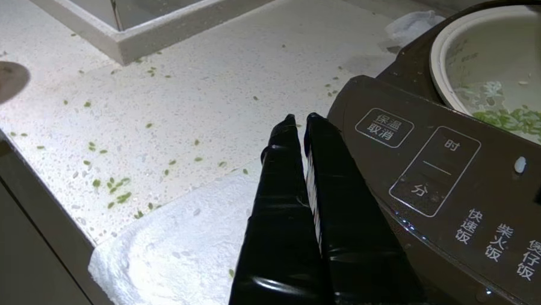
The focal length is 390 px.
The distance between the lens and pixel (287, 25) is 55 centimetres.
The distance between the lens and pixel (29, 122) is 43 centimetres.
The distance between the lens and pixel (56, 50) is 53 centimetres.
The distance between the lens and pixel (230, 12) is 60 centimetres.
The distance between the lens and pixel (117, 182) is 36 centimetres.
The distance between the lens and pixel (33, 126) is 42 centimetres.
